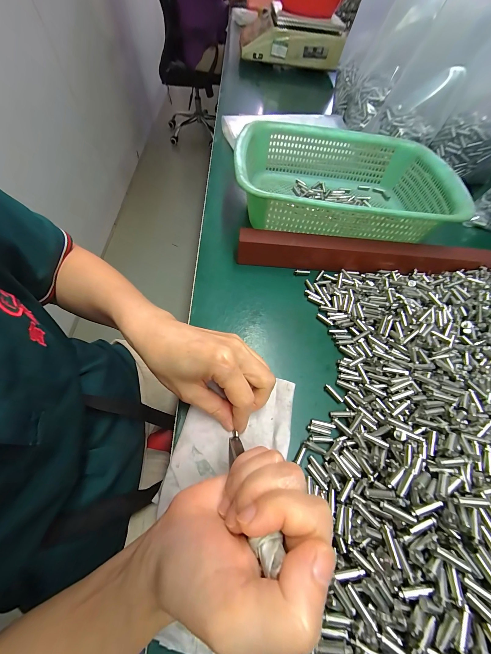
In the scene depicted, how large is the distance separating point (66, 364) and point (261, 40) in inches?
40.81

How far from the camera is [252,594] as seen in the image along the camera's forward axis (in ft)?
0.28

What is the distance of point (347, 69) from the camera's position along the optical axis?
55.0cm

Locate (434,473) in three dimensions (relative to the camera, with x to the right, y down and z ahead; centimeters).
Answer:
(13.8, 10.7, 17.0)

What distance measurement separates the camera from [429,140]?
0.43 metres

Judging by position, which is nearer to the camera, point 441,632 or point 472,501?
point 441,632

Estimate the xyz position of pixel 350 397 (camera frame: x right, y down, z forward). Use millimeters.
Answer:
(102, 69, 227)

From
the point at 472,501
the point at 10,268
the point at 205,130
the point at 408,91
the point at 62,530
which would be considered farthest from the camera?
the point at 205,130

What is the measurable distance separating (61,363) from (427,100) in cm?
66.8

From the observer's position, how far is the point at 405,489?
0.533 ft

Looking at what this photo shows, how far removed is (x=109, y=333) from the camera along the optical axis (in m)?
0.46

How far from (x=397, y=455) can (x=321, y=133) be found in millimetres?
468

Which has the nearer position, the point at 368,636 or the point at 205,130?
the point at 368,636

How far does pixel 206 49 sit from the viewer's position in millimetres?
1615

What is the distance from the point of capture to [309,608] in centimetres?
8.1

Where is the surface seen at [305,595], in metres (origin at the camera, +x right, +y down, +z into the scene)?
(0.021, 0.095, 0.083)

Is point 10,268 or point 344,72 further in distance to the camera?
point 344,72

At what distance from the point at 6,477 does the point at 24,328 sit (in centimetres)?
10.0

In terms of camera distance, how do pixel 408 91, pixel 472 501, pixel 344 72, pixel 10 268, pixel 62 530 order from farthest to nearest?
pixel 344 72
pixel 408 91
pixel 62 530
pixel 10 268
pixel 472 501

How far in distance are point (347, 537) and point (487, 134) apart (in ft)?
2.05

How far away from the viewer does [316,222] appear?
11.63 inches

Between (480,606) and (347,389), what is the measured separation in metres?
0.14

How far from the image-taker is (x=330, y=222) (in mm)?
295
